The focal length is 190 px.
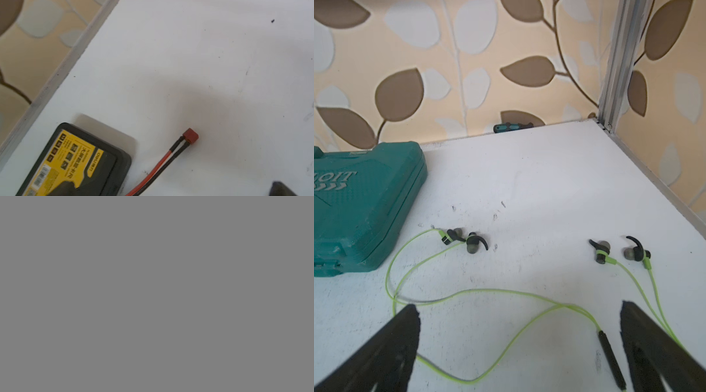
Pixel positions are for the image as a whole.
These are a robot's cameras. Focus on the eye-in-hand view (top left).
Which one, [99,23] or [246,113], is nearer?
[246,113]

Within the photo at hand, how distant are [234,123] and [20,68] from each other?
0.911 ft

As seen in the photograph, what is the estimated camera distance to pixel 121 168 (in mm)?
193

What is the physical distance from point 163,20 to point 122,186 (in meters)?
0.21

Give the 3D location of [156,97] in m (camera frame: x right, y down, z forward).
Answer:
(0.000, -0.001, 0.233)

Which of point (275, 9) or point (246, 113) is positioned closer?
point (246, 113)

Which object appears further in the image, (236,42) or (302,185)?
(236,42)

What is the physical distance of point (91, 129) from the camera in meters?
0.24

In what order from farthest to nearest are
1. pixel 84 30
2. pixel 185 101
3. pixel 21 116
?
pixel 84 30, pixel 21 116, pixel 185 101

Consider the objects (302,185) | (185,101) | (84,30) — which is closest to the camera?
(302,185)

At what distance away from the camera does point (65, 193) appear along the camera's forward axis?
3.69 inches

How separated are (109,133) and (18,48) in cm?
16.1

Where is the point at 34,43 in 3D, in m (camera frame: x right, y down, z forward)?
(-0.165, -0.071, 0.275)

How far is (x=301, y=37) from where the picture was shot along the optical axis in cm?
21.4

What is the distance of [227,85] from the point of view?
0.22 metres

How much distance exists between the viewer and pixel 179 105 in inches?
8.74

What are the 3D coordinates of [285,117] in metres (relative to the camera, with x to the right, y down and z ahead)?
(0.131, 0.018, 0.190)

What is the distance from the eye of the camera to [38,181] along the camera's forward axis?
0.670 ft

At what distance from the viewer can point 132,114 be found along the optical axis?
233 mm

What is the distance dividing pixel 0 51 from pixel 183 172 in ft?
0.83

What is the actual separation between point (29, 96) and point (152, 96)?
18.6 cm

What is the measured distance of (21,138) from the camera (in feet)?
0.88

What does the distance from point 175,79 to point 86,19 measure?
0.628ft
